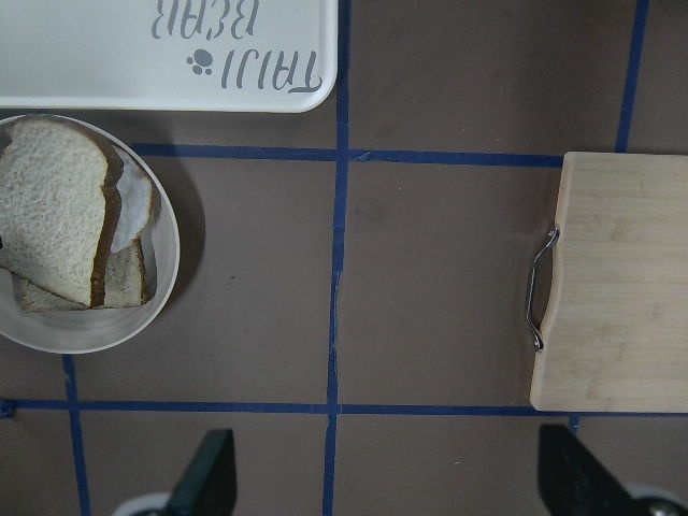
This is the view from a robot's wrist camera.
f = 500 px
I want to know how far the bread at (60, 171) is from the camera. (in cm) Answer in a sentence.
I'd say 38.3 centimeters.

Need to align with the bread at (60, 171): what's my horizontal and vertical correction, in cm? Tell me briefly.
Roughly 23.4 centimeters to the left and 10.4 centimeters up.

Could you estimate how far the plate at (84, 330) is from the camera, in cm? Tell me briefly.
About 44.2 centimeters.

How much left-right adjustment before the fingers are lined up with the plate at (84, 330), in cm? Answer in a sentence.
It's 24.7 centimeters to the left.

